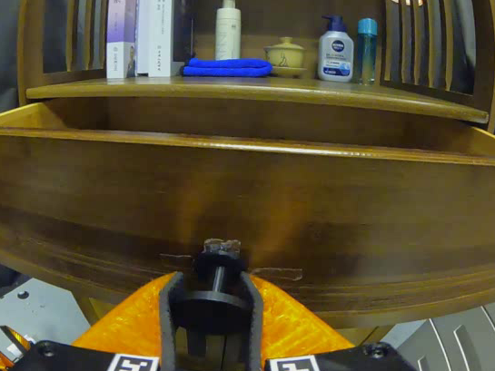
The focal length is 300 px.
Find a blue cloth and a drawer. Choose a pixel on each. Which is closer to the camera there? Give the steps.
Blue cloth: pixel (251, 67), depth ≈ 43.9 cm
Drawer: pixel (391, 212), depth ≈ 12.6 cm
Comparison: 12.6 < 43.9
Answer: drawer
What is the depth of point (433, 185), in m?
0.117
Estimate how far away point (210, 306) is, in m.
0.108
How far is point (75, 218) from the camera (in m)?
0.154
